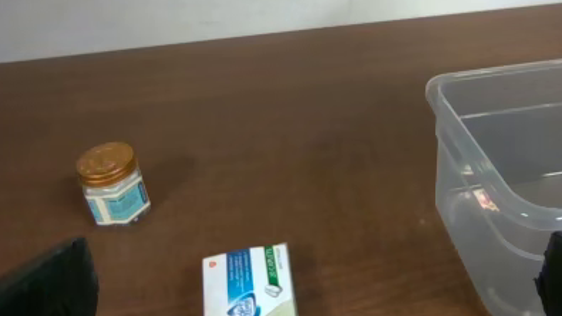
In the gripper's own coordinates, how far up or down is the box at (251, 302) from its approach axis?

Down by 13.3 cm

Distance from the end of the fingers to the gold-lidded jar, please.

25.9 cm

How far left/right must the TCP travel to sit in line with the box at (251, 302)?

Left by 3.8 cm

